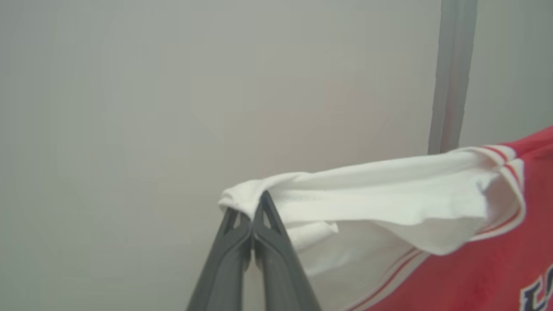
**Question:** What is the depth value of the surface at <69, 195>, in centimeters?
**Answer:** Approximately 28.6 centimeters

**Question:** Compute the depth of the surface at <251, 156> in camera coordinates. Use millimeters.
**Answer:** Approximately 338 millimeters

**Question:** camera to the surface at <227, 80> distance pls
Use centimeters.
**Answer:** Approximately 30.5 centimeters

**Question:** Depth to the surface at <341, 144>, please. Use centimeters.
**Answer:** Approximately 37.2 centimeters

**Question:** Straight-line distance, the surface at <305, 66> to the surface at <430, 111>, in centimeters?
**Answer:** Approximately 21.3 centimeters

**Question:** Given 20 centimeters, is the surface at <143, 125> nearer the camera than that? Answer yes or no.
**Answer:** No

